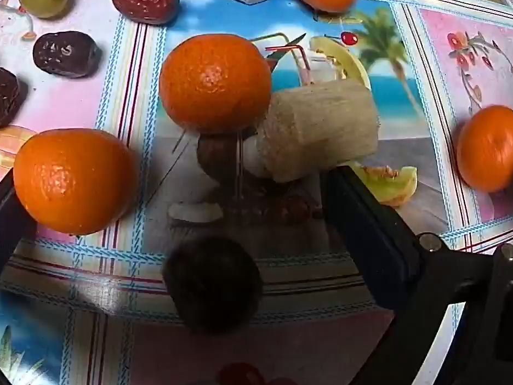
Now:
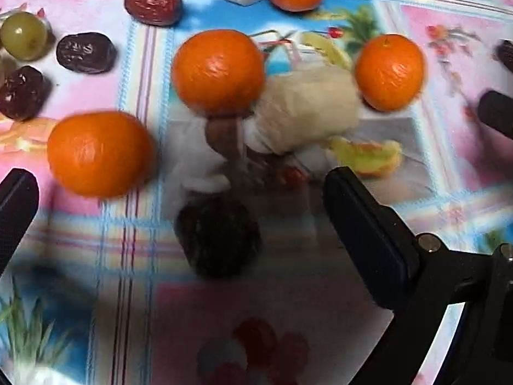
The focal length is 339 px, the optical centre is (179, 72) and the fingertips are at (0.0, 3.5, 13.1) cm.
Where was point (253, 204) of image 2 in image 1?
[248, 238]
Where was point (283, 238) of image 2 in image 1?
[280, 279]
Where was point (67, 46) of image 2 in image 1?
[44, 46]
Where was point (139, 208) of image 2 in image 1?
[118, 238]
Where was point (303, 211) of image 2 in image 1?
[306, 248]
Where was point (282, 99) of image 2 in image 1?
[289, 120]
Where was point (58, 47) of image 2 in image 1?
[35, 47]
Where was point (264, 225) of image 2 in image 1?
[260, 262]
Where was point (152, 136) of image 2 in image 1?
[135, 154]
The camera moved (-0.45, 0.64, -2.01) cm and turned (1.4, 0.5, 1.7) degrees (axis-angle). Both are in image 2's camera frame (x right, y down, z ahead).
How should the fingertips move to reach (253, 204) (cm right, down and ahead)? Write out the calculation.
Match in image 1: (248, 238)
Lens distortion: too large to triangulate
Estimated depth ≈ 12.1 cm
Right of the camera ≈ 2.8 cm
Down from the camera ≈ 5.0 cm
From the fingertips = (right, down, depth) - fingertips = (2.8, 5.0, 12.1) - (0.0, 3.5, 13.1) = (2.8, 1.5, -1.0) cm
If I closed now, would that point be between the fingertips? maybe
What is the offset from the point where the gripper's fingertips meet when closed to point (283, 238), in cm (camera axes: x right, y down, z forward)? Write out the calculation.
Match in image 1: (280, 279)
Lens distortion: too large to triangulate
Estimated depth ≈ 11.2 cm
Right of the camera ≈ 3.9 cm
Down from the camera ≈ 6.2 cm
From the fingertips = (right, down, depth) - fingertips = (3.9, 6.2, 11.2) - (0.0, 3.5, 13.1) = (3.9, 2.7, -1.9) cm
If I closed now, would that point be between the fingertips? no
